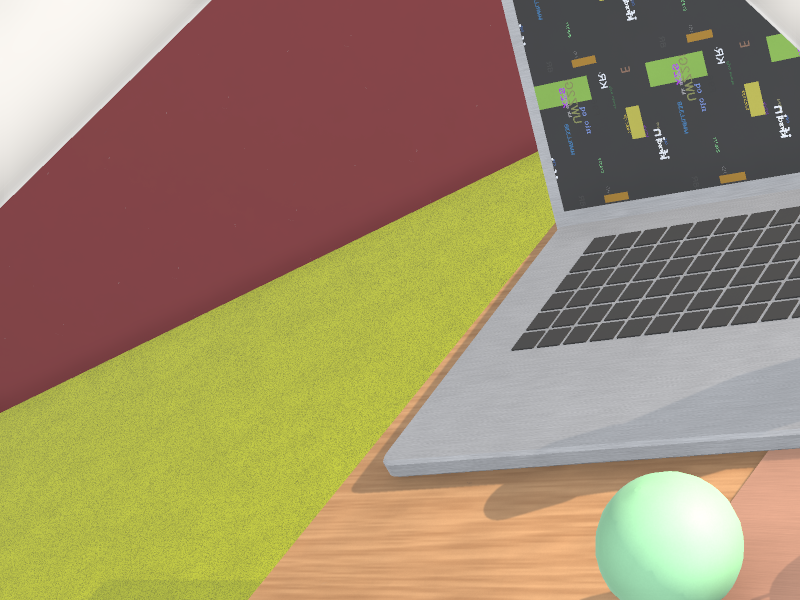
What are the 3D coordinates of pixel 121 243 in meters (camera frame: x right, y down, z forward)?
(-0.481, -0.098, 3.904)

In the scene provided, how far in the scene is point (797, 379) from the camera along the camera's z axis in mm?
1127

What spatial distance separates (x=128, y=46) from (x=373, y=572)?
49.5cm

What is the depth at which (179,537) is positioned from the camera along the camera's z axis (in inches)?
129.38

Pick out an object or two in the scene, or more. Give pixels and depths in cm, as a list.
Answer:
- ball (669, 540): 98.7 cm

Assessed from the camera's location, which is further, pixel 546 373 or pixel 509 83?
pixel 509 83

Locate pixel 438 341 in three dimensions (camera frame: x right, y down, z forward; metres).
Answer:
(0.058, 0.063, 3.408)

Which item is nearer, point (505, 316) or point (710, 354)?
point (710, 354)

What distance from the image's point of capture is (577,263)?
1.359 meters

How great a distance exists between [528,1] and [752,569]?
0.476 m

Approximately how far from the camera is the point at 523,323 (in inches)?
52.35

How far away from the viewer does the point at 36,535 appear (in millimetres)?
3535

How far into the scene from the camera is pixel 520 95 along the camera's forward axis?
149.31 inches

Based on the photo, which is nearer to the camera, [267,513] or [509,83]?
[267,513]

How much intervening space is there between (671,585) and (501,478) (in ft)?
0.791

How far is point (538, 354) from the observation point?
50.68 inches

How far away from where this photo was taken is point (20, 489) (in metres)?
3.717

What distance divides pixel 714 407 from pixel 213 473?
231.7 cm
